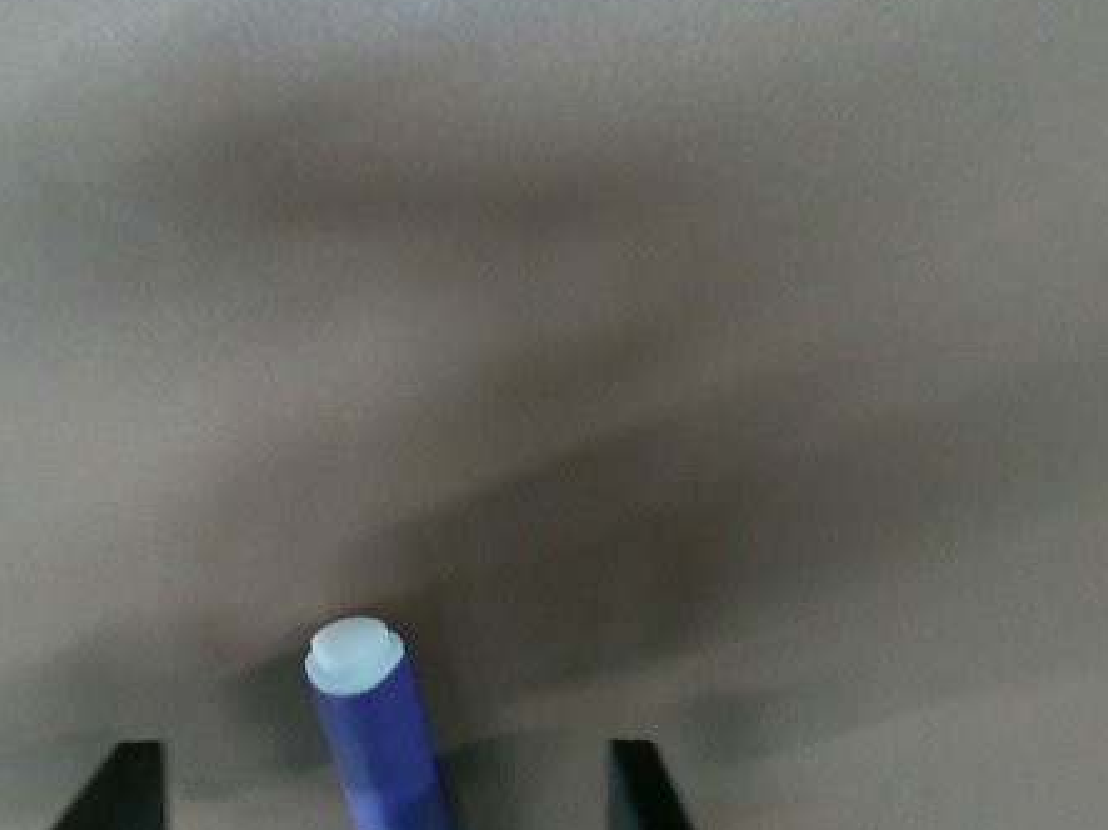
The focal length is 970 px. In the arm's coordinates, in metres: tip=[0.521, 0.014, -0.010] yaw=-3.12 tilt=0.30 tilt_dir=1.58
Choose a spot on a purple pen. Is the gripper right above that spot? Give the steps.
Purple pen: at (403, 816)
Where the gripper would land: (384, 779)
Gap right in the picture ≈ 0.004 m
Gap up in the picture ≈ 0.004 m
Picture right, in the arm's axes = (cos(yaw), sin(yaw)) = (cos(-3.12), sin(-3.12)) = (-1.000, -0.022)
Picture up, in the arm's axes = (-sin(yaw), cos(yaw)) = (0.022, -1.000)
Move = gap right × picture right + gap up × picture up = 0.004 × (-1.000, -0.022) + 0.004 × (0.022, -1.000) = (-0.004, -0.004) m
New position = tip + move = (0.521, 0.014) + (-0.004, -0.004) = (0.517, 0.010) m
Length of the move = √((-0.004)² + (-0.004)²) = 0.006 m
Lined up (within 0.02 m)? 0.006 < 0.02, so yes
